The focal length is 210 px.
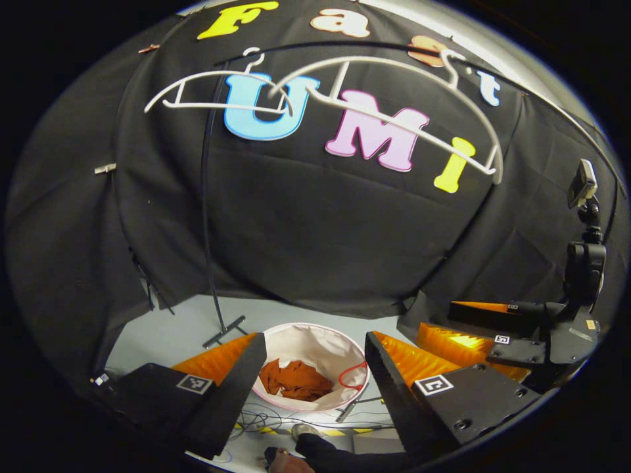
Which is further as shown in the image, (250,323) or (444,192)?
(250,323)

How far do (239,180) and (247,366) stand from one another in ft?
2.42

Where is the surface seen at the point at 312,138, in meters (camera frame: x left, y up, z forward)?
(0.011, 0.381, 0.651)

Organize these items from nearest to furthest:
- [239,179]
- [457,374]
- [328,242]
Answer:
[457,374] → [239,179] → [328,242]

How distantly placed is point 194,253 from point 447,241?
4.383 feet

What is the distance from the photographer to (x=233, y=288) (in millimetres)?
1109

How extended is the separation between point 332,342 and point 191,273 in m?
0.90

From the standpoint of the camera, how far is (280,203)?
791mm

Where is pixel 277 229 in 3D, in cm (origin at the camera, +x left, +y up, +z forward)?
(15.7, 3.3, 85.9)

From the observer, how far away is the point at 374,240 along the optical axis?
3.017 ft

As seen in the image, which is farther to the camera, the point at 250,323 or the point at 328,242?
the point at 250,323

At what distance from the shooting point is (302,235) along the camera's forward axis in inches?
34.78

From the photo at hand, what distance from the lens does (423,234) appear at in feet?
2.99

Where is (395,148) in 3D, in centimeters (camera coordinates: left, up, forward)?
(-29.2, 37.0, 67.1)

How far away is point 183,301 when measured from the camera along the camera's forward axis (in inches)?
41.81

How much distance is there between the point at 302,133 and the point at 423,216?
644mm

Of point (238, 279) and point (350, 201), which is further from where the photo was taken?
point (238, 279)

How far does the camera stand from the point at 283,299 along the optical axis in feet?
3.87

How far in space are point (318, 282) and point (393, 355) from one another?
97.3 centimetres

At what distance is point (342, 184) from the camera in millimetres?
759

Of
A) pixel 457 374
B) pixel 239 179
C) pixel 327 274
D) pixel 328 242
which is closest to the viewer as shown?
pixel 457 374

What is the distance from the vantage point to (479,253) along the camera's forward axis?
0.89 meters

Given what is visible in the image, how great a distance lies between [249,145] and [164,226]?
606 mm
